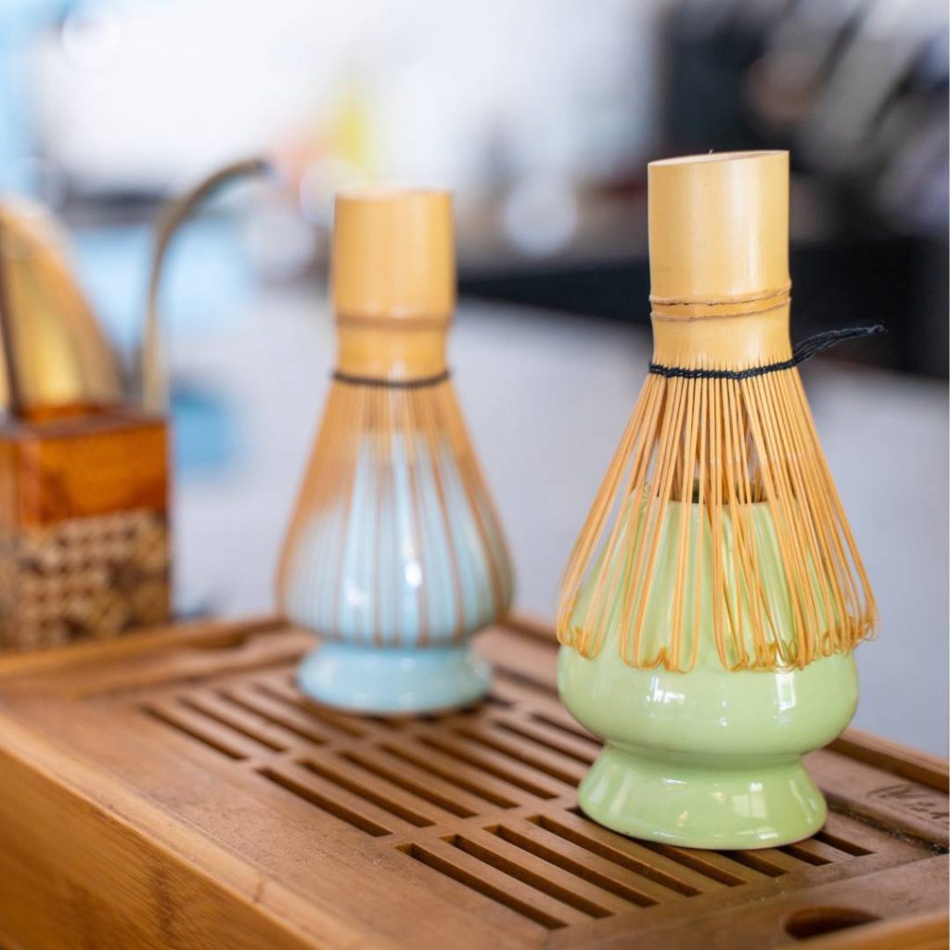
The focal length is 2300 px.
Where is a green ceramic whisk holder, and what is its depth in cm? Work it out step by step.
Position in the image: (706, 747)
Edges: (571, 712), (826, 744)
Size in the image = √((826 − 571)² + (744 − 712)²) = 257 px
True size ≈ 5.5 cm
Depth = focal length × true size / size in the image = 2300 × 5.5 / 257 = 49.2 cm
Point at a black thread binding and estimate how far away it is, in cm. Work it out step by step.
Position in the image: (762, 370)
Edges: (654, 374), (885, 330)
Size in the image = √((885 − 654)² + (374 − 330)²) = 235 px
True size ≈ 5.2 cm
Depth = focal length × true size / size in the image = 2300 × 5.2 / 235 = 50.9 cm
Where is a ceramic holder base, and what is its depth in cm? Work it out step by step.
Position in the image: (703, 798)
Edges: (582, 789), (825, 809)
Size in the image = √((825 − 582)² + (809 − 789)²) = 244 px
True size ≈ 5.3 cm
Depth = focal length × true size / size in the image = 2300 × 5.3 / 244 = 50.0 cm
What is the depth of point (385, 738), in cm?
57.6
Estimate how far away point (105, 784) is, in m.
0.53
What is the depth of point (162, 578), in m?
0.70
